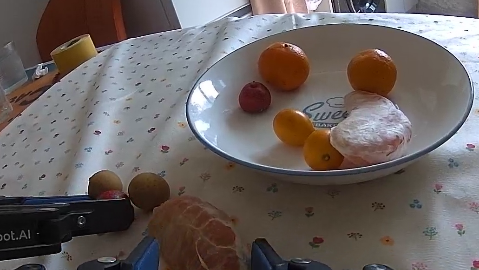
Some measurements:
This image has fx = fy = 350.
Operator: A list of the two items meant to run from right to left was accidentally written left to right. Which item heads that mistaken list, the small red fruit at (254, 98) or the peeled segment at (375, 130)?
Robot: the small red fruit
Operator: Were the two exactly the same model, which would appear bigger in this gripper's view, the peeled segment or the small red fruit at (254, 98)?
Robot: the peeled segment
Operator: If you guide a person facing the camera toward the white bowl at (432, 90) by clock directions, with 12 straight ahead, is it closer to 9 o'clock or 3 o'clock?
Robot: 9 o'clock
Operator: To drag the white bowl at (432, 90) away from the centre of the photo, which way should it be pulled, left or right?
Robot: right
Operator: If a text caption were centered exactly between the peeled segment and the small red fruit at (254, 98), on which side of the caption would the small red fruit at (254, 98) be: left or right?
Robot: left
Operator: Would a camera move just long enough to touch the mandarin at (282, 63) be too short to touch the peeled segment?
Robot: no
